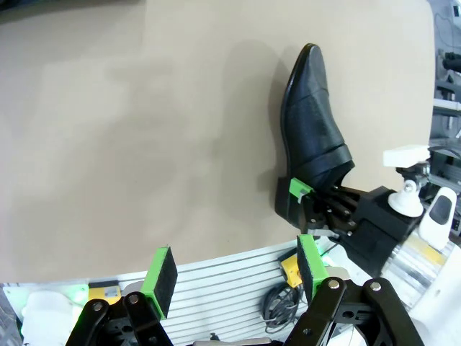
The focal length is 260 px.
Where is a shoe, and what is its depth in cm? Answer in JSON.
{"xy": [319, 158], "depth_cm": 33.6}
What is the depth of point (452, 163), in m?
1.728
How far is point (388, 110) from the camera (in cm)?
49.1
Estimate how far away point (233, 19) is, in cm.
32.3
